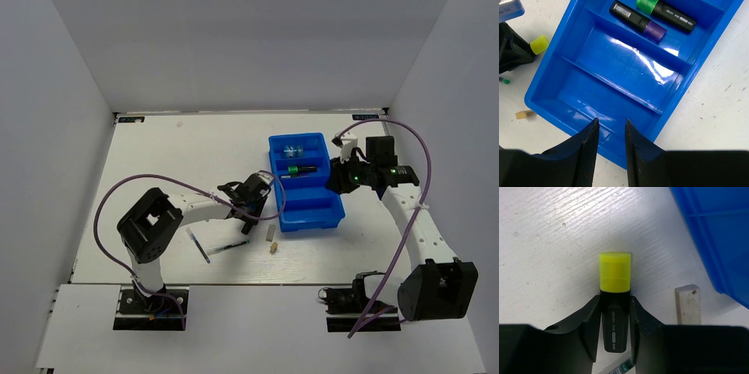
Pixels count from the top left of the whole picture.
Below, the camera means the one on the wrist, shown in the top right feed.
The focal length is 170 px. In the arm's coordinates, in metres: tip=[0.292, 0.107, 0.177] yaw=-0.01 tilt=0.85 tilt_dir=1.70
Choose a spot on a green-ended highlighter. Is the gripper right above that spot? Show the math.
Green-ended highlighter: pixel (665, 10)
Spot straight below the gripper: (628, 108)
Gap right in the image ≈ 0.060 m
Gap up in the image ≈ 0.166 m
Image right, in the arm's axes = (cos(yaw), sin(yaw)) = (cos(-0.01), sin(-0.01)) = (1.000, -0.010)
Image up, in the arm's axes = (-sin(yaw), cos(yaw)) = (0.010, 1.000)
Move = gap right · image right + gap up · image up = 0.060 · (1.000, -0.010) + 0.166 · (0.010, 1.000) = (0.062, 0.165) m
New position = tip + move = (0.292, 0.107) + (0.062, 0.165) = (0.354, 0.272) m
Length of the move = √(0.062² + 0.165²) = 0.176 m
Lined up (within 0.02 m)? 0.176 ≥ 0.02, so no
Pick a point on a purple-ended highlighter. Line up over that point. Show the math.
Purple-ended highlighter: pixel (637, 21)
Spot straight below the gripper: (628, 108)
Gap right in the image ≈ 0.015 m
Gap up in the image ≈ 0.150 m
Image right, in the arm's axes = (cos(yaw), sin(yaw)) = (cos(-0.01), sin(-0.01)) = (1.000, -0.010)
Image up, in the arm's axes = (-sin(yaw), cos(yaw)) = (0.010, 1.000)
Move = gap right · image right + gap up · image up = 0.015 · (1.000, -0.010) + 0.150 · (0.010, 1.000) = (0.017, 0.150) m
New position = tip + move = (0.292, 0.107) + (0.017, 0.150) = (0.309, 0.257) m
Length of the move = √(0.017² + 0.150²) = 0.151 m
Lined up before moving (within 0.02 m)? 0.151 ≥ 0.02, so no
